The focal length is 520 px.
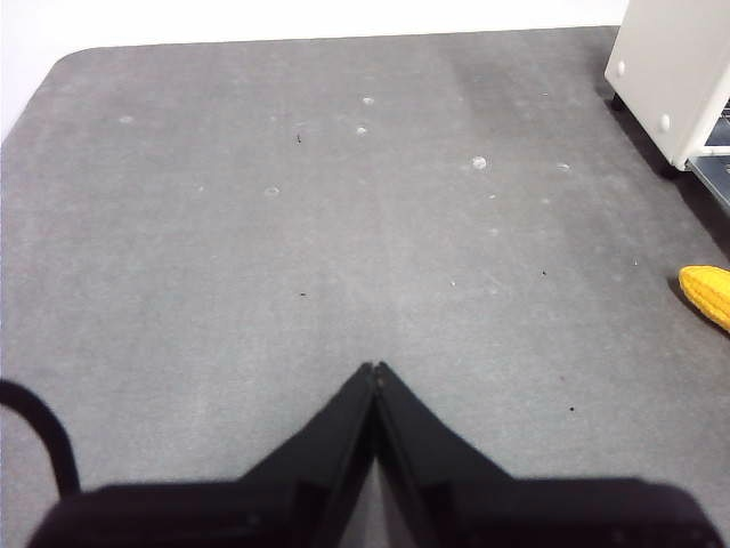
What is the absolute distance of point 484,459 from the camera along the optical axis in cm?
8.8

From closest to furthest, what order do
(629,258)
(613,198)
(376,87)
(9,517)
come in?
1. (9,517)
2. (629,258)
3. (613,198)
4. (376,87)

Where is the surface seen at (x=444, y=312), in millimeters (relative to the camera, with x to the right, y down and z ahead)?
(60, 32, 436)

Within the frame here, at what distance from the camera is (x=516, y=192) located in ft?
1.78

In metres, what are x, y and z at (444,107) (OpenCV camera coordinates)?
(0.090, -0.212, 0.658)

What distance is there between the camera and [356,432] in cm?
9.4

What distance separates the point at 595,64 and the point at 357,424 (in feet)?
2.58

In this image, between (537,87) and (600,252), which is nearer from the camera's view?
(600,252)

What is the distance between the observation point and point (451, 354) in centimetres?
40.7

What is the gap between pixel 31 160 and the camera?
22.60 inches

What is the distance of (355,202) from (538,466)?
0.992 ft

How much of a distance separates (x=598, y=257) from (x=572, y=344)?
0.357 ft

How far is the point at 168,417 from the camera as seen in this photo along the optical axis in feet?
1.21

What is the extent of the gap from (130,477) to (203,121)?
0.43 metres

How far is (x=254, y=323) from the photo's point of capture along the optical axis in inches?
16.77

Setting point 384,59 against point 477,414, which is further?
point 384,59

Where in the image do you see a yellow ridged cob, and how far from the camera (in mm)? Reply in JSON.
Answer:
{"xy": [707, 295], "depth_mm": 416}

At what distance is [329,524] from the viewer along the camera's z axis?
0.07 metres
